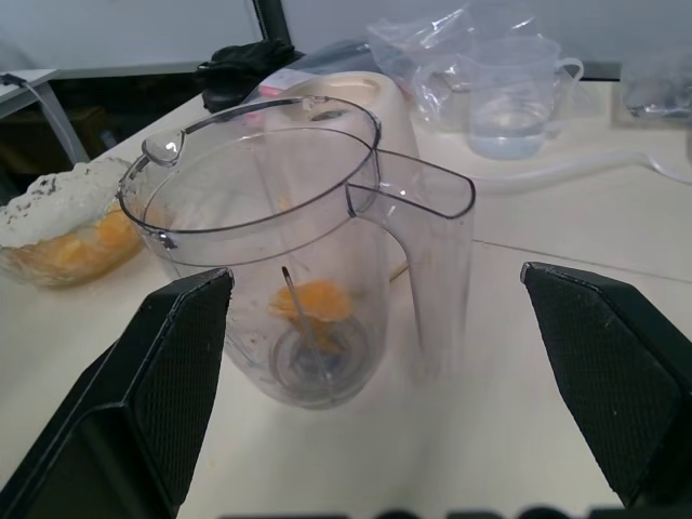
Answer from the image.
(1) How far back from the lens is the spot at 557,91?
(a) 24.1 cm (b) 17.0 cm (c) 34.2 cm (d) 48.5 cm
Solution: d
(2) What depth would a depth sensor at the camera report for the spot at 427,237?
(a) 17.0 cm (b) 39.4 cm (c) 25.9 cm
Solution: a
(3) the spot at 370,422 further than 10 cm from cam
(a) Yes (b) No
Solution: a
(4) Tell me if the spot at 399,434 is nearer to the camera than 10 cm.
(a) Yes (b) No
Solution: b
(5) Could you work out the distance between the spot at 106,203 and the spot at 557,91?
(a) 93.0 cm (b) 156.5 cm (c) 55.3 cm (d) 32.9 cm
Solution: c
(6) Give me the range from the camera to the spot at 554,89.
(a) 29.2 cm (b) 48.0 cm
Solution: b
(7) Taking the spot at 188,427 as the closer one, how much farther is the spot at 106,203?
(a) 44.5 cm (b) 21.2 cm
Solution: a
